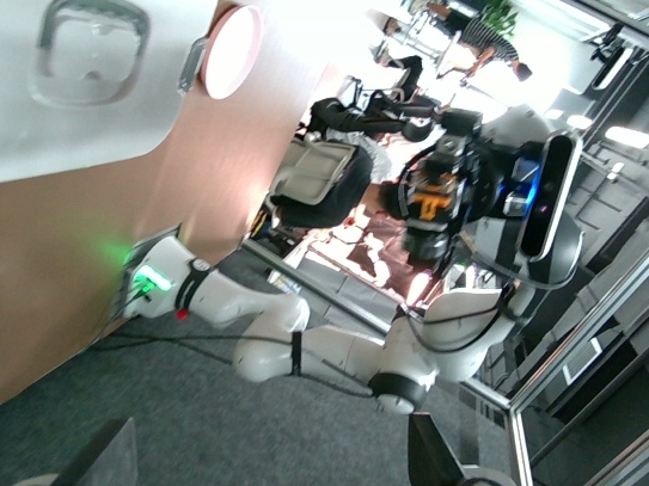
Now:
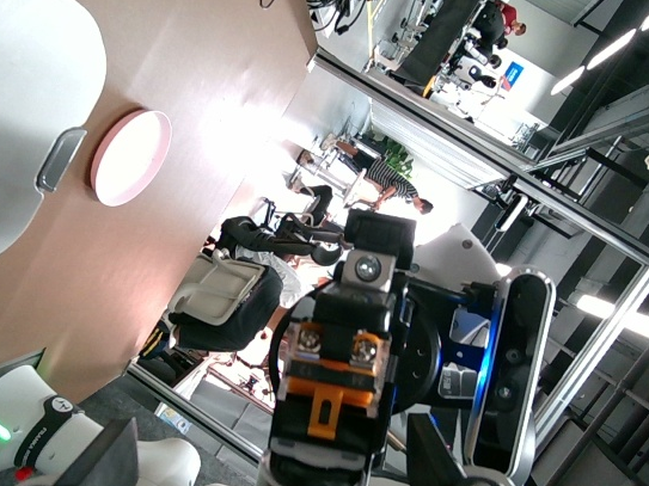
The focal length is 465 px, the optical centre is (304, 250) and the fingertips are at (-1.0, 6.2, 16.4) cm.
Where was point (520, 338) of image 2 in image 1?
[554, 175]
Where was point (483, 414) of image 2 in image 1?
[527, 222]
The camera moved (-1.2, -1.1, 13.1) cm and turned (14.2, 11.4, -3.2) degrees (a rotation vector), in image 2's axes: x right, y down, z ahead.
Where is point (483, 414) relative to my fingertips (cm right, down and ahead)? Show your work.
Match in image 1: (527, 222)
Lens distortion: small
Without the rotation = (527, 222) rotated by (-14.2, -11.4, 3.2) degrees = (422, 346)
Disparity in y = 346 - 414 = -68 px
Pixels from centre = 346 - 250 = 96 px
Depth = (focal length * move down - pixels from centre * move ahead) / disparity = (465 * (-1.1) - 96 * 13.1) / (-68) = (-511.5 - 1257.6) / (-68) = -1769.1 / (-68) = 26.0 cm
Right of the camera ~ 10.1 cm
Down from the camera ~ 9.3 cm
From the fingertips = (right, down, depth) - fingertips = (10.1, 9.3, 26.0) - (-1.0, 6.2, 16.4) = (11.1, 3.1, 9.6) cm
Between the fingers? no
